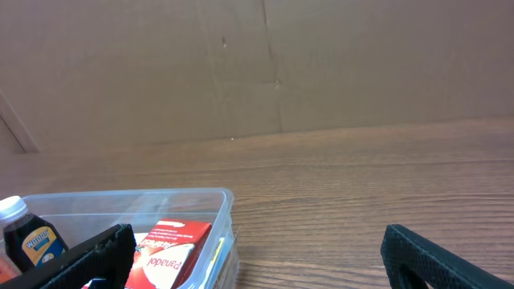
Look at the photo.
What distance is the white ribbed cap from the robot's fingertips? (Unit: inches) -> Roughly 14.6 inches
